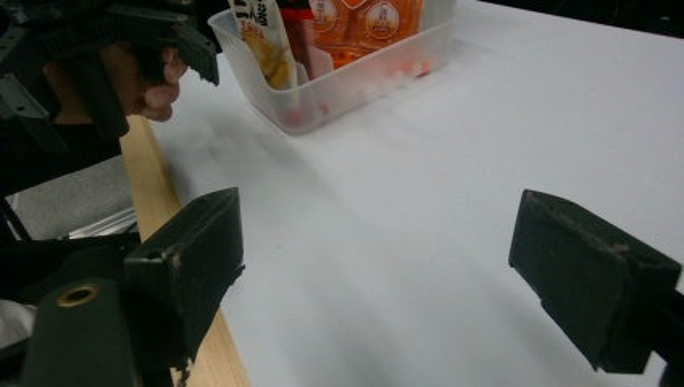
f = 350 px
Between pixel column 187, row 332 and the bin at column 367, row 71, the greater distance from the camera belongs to the bin at column 367, row 71.
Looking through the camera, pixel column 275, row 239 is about 24.7 centimeters away.
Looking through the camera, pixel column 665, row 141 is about 25.7 centimeters away.
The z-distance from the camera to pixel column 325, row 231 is 24.4 centimeters.
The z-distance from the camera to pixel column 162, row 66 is 25.4 centimeters.
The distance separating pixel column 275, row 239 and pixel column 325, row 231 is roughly 3.6 centimeters.
